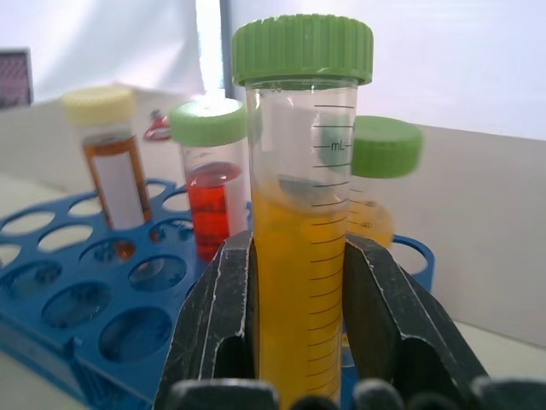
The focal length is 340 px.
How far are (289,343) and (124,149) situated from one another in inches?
5.63

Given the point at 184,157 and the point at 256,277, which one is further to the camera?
the point at 184,157

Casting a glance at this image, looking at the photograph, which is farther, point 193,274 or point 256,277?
point 193,274

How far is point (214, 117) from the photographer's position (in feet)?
0.473

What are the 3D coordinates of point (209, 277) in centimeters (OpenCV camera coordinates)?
(-1.3, 1.5, 7.1)

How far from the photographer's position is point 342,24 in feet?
0.217

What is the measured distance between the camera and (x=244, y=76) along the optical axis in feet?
0.240

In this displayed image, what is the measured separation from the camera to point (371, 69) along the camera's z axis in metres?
0.077

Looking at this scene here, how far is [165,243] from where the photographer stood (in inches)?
7.61

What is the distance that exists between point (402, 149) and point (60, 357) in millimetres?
150

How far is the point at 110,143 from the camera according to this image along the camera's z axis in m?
0.178

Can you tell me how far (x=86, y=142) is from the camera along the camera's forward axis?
17.7cm

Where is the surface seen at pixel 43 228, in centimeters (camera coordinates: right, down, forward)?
(-13.8, 1.5, 20.3)

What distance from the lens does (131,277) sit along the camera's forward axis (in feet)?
0.561

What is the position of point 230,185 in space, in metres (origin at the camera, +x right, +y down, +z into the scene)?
(-0.018, -0.009, 0.161)

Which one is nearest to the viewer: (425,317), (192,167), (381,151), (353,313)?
(425,317)

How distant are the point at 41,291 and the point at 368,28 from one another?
0.169m

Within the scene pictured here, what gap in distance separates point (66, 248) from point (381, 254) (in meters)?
0.176

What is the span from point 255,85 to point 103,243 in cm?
15.8

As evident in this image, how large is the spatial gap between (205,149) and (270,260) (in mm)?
80

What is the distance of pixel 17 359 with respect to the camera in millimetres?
171

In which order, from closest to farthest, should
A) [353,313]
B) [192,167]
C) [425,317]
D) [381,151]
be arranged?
[425,317]
[353,313]
[381,151]
[192,167]

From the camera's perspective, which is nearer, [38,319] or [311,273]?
[311,273]
